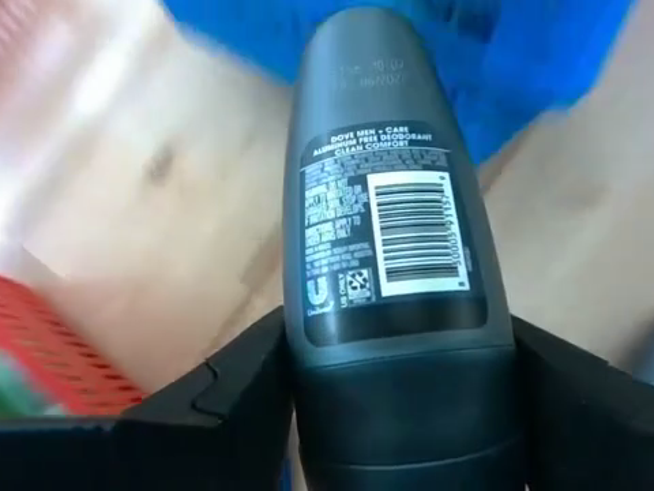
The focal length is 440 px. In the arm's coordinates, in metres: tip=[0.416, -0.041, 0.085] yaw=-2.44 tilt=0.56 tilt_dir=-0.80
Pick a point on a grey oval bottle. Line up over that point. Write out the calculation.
Grey oval bottle: at (388, 205)
Where the gripper would land: (393, 326)
Error right in the picture ~ -0.002 m
Error up in the picture ~ 0.020 m
Picture right, in the arm's axes = (cos(yaw), sin(yaw)) = (cos(-2.44), sin(-2.44)) = (-0.764, -0.645)
Picture up, in the arm's axes = (-sin(yaw), cos(yaw)) = (0.645, -0.764)
Move = error right * picture right + error up * picture up = -0.002 * (-0.764, -0.645) + 0.020 * (0.645, -0.764) = (0.014, -0.014) m
Goal = tip + move = (0.416, -0.041) + (0.014, -0.014) = (0.430, -0.055) m
Length of the move = sqrt(0.014**2 + (-0.014)**2) = 0.01980 m
Already lined up (within 0.02 m)? 0.01980 < 0.02, so yes
